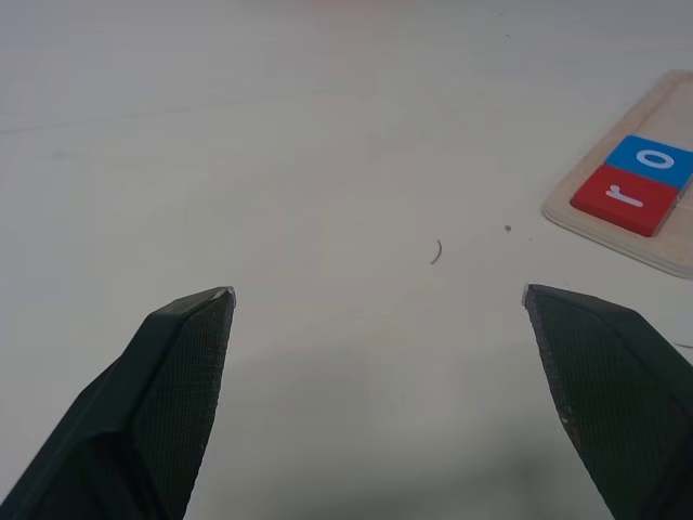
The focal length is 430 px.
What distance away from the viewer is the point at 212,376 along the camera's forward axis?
8.8cm

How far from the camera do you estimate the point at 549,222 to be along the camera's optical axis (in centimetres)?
18.9

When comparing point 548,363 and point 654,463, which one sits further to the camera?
point 548,363

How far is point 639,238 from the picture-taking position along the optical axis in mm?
172

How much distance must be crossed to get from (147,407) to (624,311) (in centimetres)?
8.1

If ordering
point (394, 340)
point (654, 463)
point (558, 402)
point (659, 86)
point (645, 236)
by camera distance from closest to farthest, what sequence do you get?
point (654, 463)
point (558, 402)
point (394, 340)
point (645, 236)
point (659, 86)

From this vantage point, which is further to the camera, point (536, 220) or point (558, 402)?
point (536, 220)

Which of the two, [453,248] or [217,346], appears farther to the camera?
[453,248]

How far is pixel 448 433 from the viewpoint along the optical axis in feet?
0.37

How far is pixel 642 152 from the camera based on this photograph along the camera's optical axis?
0.20 meters

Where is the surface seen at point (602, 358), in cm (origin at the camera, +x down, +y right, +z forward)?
(1.7, 4.5, 7.3)

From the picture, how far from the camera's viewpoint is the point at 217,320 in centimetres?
9.1

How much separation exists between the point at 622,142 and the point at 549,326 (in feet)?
0.52

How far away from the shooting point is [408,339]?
13.9cm

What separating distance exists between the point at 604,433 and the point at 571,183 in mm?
157

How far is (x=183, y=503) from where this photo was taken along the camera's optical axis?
72mm

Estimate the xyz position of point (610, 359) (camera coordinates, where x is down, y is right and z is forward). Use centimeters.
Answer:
(1.7, 4.5, 7.1)

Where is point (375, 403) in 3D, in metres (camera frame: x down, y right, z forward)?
(0.041, 0.008, 0.122)

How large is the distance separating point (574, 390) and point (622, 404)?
0.043 feet

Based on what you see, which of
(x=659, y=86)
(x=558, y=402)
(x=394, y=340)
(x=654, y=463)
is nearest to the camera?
(x=654, y=463)

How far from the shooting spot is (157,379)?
6.4 centimetres

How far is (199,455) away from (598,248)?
171mm
